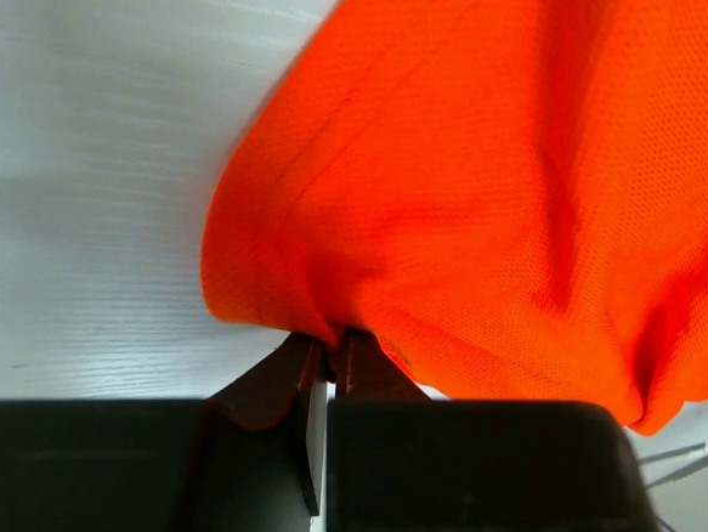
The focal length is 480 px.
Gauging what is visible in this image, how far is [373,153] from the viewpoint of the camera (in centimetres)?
10.8

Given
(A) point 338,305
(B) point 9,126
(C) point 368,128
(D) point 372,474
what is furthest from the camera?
(A) point 338,305

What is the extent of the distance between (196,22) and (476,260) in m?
0.090

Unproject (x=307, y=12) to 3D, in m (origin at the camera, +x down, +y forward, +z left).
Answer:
(-0.044, 0.082, 0.008)

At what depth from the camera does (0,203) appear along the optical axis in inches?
3.67

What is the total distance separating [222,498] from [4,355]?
0.118 meters

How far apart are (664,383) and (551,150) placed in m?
0.131

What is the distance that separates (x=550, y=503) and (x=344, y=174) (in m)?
0.089

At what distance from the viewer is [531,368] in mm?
165

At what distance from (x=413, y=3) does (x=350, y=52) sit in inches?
0.58

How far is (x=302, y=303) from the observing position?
127mm

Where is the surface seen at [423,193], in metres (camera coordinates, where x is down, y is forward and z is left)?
(-0.018, 0.117, -0.017)

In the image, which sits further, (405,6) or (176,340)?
(176,340)

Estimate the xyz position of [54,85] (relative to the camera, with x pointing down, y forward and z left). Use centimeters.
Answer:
(-3.0, 8.0, 5.1)

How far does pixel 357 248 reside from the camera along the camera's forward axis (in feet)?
0.401

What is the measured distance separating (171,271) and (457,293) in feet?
0.259

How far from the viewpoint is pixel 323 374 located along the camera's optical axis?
0.093 meters

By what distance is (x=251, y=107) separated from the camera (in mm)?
93

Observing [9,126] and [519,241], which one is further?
[519,241]

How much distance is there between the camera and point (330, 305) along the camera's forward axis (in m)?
0.131

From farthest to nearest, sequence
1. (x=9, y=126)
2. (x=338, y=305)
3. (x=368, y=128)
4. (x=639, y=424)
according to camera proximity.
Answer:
(x=639, y=424) > (x=338, y=305) > (x=368, y=128) > (x=9, y=126)

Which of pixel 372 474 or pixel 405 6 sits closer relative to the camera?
pixel 372 474

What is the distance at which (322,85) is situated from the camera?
96 millimetres
